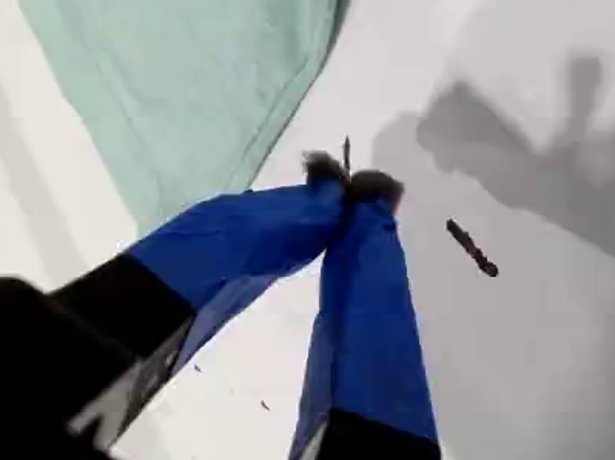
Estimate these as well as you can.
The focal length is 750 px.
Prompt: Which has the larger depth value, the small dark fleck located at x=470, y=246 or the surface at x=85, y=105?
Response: The surface at x=85, y=105.

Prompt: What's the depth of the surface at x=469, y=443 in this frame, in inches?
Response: 7.5 inches.

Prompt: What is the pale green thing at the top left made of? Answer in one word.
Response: Fabric

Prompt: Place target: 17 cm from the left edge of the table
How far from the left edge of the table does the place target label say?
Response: 17 cm

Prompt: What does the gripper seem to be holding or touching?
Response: It seems to have a thin, dark, pointed object between its fingertips.

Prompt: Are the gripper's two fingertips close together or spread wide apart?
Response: The two fingertips are close together.

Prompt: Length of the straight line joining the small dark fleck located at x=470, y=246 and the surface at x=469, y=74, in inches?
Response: 1.6 inches.

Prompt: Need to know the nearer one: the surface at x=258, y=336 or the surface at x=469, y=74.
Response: The surface at x=469, y=74.

